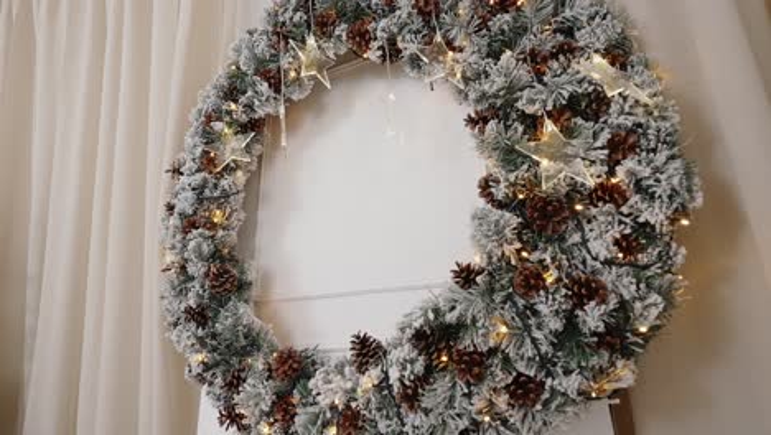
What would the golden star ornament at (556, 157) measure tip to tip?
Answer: The estimated length of the golden star ornament at (556, 157) is 4.1 inches.
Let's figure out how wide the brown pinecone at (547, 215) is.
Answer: The real width of the brown pinecone at (547, 215) is roughly 2.3 inches.
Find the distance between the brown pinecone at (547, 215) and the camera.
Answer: The brown pinecone at (547, 215) lies at roughly 35.6 inches from the camera.
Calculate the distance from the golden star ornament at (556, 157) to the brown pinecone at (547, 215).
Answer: The real-world distance between the golden star ornament at (556, 157) and the brown pinecone at (547, 215) is approximately 3.3 inches.
